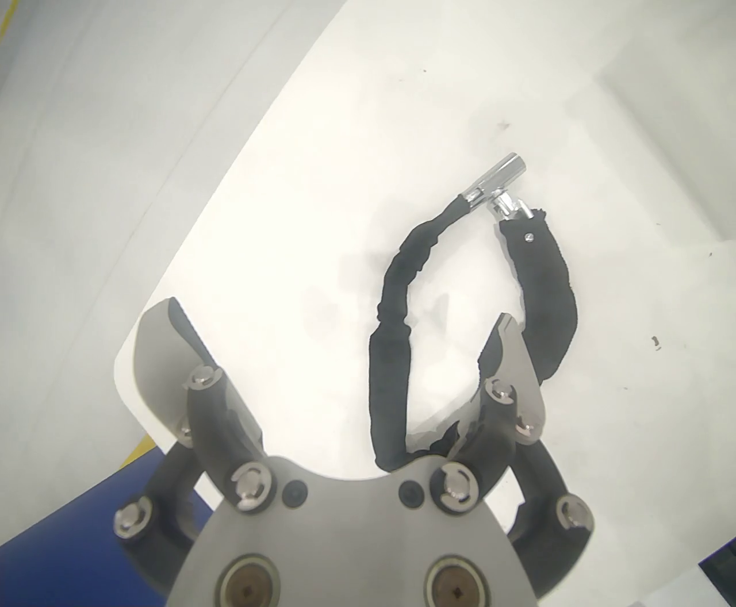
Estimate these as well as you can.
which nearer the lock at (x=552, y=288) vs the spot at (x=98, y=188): The lock at (x=552, y=288).
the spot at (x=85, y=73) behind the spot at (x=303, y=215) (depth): 34 in.
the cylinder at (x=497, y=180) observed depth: 8 in.
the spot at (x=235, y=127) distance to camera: 38 in.
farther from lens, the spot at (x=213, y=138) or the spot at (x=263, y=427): The spot at (x=213, y=138).
